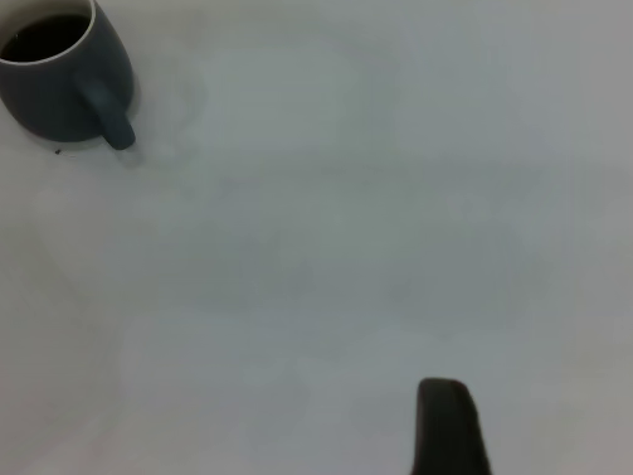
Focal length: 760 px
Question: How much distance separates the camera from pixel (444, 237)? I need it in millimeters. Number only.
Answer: 550

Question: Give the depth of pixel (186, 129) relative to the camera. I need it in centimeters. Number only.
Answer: 59.7

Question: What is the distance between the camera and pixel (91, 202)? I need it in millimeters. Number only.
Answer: 567

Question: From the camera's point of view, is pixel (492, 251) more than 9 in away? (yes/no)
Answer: yes

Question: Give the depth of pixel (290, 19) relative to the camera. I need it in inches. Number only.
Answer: 25.5

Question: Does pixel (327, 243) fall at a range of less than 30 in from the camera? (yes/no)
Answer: yes

